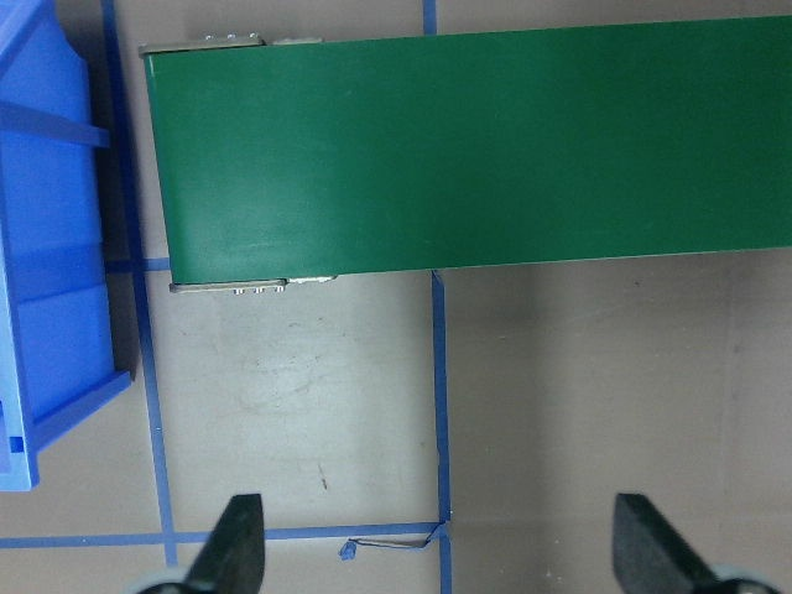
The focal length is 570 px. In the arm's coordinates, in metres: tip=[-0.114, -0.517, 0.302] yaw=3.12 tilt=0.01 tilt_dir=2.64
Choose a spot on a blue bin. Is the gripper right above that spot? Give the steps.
Blue bin: at (58, 374)
Spot straight below the gripper: (413, 324)
Gap right in the picture: about -0.244 m
Gap up in the picture: about -0.015 m
Picture right, in the arm's axes = (cos(yaw), sin(yaw)) = (cos(3.12), sin(3.12)) = (-1.000, 0.022)
Picture up, in the arm's axes = (-sin(yaw), cos(yaw)) = (-0.022, -1.000)
Move = gap right * picture right + gap up * picture up = -0.244 * (-1.000, 0.022) + (-0.015) * (-0.022, -1.000) = (0.244, 0.010) m
Target = tip + move = (-0.114, -0.517) + (0.244, 0.010) = (0.130, -0.507) m
Length of the move = sqrt(0.244^2 + 0.010^2) = 0.244 m
Lined up (within 0.02 m)? 0.244 >= 0.02, so no
